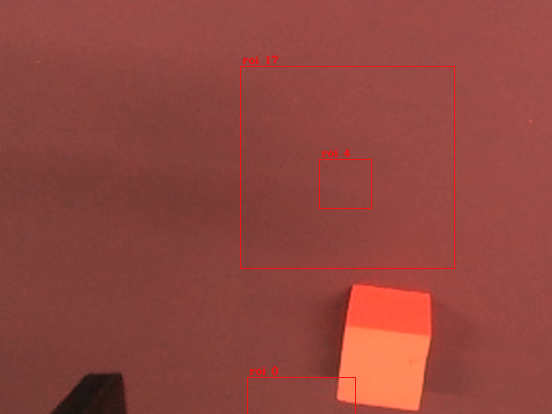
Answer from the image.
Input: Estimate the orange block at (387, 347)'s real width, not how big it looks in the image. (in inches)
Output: Around 2.5 inches.
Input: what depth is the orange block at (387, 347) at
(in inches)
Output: Around 21.1 inches.
